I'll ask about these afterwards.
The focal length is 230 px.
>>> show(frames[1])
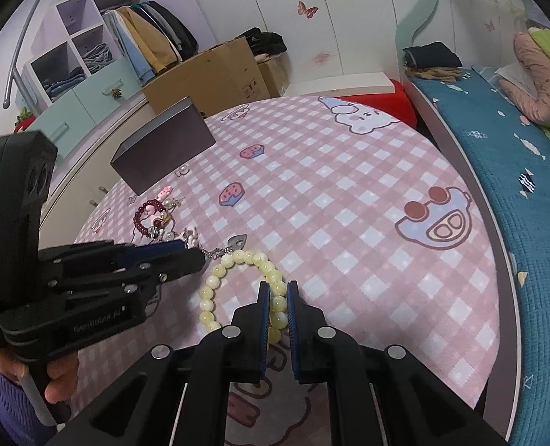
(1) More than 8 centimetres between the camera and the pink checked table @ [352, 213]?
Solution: Yes
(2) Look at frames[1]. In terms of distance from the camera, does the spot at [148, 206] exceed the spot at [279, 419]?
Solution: Yes
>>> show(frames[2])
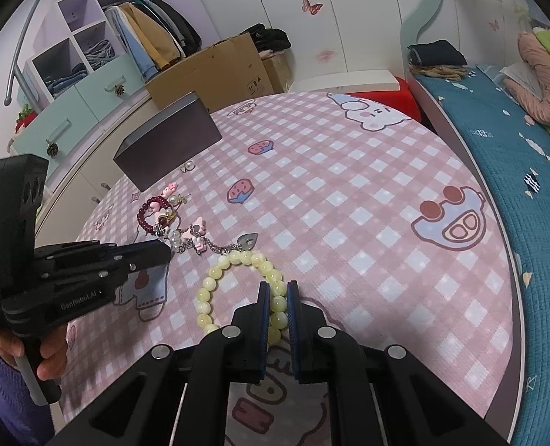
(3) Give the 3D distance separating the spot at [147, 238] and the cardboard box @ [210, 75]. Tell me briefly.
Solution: Estimated: 79.7 centimetres.
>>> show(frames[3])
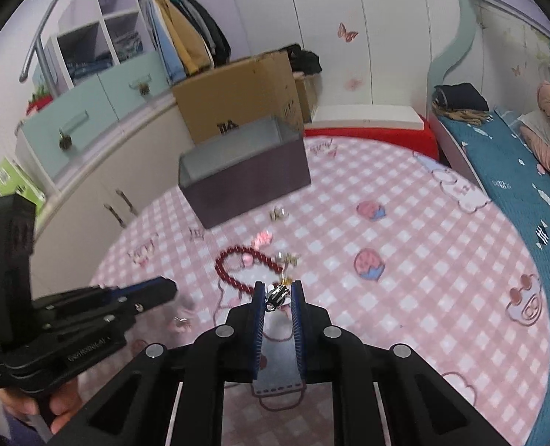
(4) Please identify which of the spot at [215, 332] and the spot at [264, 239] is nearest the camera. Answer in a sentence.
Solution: That would be the spot at [215, 332].
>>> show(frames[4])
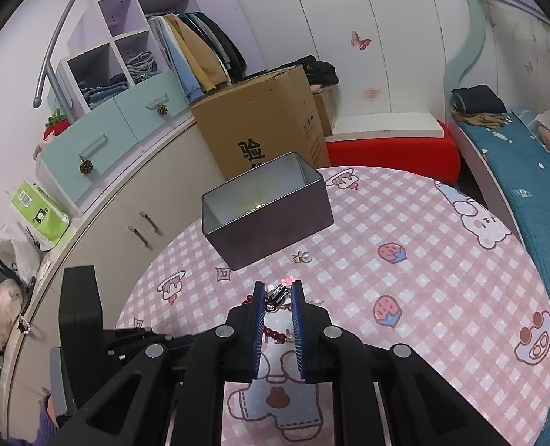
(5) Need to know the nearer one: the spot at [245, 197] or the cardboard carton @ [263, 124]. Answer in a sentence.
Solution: The spot at [245, 197] is nearer the lens.
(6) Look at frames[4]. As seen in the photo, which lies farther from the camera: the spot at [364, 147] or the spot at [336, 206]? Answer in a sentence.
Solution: That's the spot at [364, 147].
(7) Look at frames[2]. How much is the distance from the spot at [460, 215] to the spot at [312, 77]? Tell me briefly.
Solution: approx 150.7 centimetres
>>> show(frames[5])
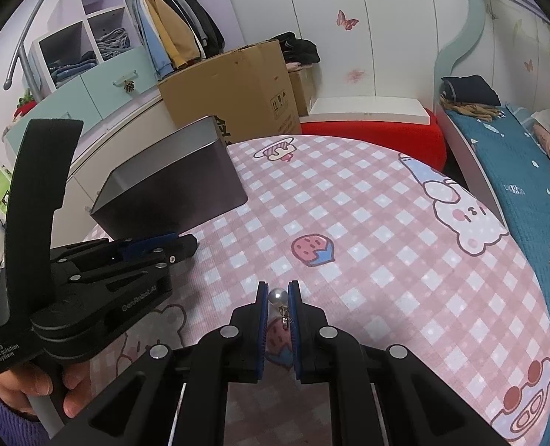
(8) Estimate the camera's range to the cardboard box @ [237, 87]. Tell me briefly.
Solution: Depth: 68.1 centimetres.
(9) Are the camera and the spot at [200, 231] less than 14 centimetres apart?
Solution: No
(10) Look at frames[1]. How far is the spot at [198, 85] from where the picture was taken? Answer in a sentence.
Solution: The spot at [198, 85] sits about 77.5 centimetres away.
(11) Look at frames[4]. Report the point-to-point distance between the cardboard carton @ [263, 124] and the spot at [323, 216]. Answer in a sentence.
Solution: It's about 69.0 centimetres.
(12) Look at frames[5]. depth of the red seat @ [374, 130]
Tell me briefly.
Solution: 98.9 centimetres or so.
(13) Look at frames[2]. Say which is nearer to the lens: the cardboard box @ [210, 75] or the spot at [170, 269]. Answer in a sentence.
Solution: That would be the spot at [170, 269].
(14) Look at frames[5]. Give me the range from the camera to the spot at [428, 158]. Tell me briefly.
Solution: Roughly 97.1 centimetres.
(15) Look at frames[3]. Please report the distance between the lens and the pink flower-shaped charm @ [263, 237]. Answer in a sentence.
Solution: The pink flower-shaped charm @ [263, 237] sits about 23.2 centimetres away.
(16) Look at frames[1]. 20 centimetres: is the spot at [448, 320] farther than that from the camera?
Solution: No
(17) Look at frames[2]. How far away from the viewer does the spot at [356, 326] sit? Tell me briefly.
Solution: 10.5 centimetres or so.
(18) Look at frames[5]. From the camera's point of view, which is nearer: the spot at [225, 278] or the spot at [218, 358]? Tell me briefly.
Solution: The spot at [218, 358], it seems.
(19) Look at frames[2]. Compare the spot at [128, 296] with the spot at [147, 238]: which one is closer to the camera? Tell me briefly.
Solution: Closer: the spot at [128, 296]
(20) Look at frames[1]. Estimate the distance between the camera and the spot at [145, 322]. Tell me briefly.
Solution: About 15.3 centimetres.
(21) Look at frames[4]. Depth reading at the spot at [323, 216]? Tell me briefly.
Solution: About 26.8 centimetres from the camera.
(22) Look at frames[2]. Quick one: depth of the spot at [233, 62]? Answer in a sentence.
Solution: I'd say 71.9 centimetres.
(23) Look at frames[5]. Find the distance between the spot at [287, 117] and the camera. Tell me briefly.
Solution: 89.9 centimetres or so.
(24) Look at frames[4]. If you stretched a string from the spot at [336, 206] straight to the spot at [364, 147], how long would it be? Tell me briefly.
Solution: roughly 98.6 centimetres
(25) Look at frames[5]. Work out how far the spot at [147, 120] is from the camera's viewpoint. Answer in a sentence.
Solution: It's roughly 77.1 centimetres from the lens.
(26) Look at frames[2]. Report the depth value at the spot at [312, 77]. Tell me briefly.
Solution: Close to 127.5 centimetres.
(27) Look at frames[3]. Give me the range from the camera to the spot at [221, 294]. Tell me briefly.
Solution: Roughly 20.2 centimetres.
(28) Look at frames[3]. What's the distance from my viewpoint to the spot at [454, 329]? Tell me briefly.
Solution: Close to 12.2 centimetres.
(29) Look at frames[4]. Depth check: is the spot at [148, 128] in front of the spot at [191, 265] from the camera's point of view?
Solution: No
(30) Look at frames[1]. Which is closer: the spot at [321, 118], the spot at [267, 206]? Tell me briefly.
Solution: the spot at [267, 206]
